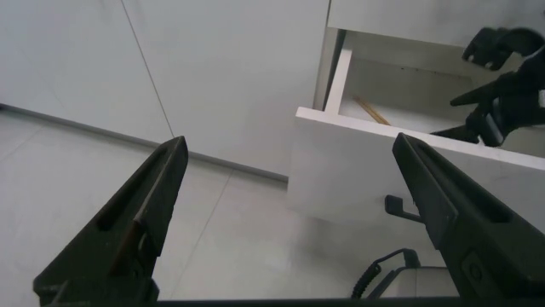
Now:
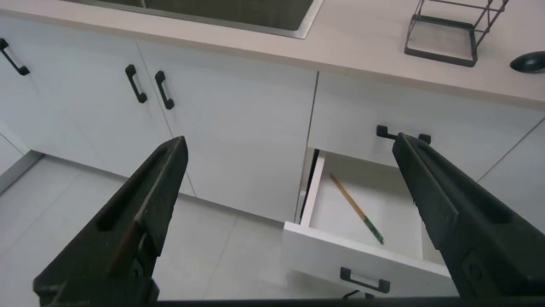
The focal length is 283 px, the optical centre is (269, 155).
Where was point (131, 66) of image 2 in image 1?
out of view
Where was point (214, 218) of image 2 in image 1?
[201, 178]
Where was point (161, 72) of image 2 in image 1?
out of view
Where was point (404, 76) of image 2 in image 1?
out of view
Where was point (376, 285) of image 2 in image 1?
hidden
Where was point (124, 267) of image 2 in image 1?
on the gripper
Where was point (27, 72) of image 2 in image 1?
out of view
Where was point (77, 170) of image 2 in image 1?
[39, 124]
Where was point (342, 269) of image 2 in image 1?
[389, 198]
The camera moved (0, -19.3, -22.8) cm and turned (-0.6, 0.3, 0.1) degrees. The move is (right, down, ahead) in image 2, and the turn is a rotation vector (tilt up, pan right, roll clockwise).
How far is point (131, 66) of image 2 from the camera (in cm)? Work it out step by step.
Match in image 1: out of view, so can't triangulate
Estimated depth ≈ 65.0 cm
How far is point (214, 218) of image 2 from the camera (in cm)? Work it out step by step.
Match in image 1: (201, 178)
Lens distortion: small
Corrected for the turn = (201, 178) rotated by (0.6, -0.3, -0.1) degrees = (200, 175)
Shift in y = 175 - 218 = -43 px
Pixels from centre = 175 - 155 = 20 px
Depth = (focal length * move down - pixels from centre * move ahead) / shift = (283 * (-19.3) - 20 * (-22.8)) / (-43) = (-5461.9 - (-456)) / (-43) = -5005.9 / (-43) = 116.4 cm
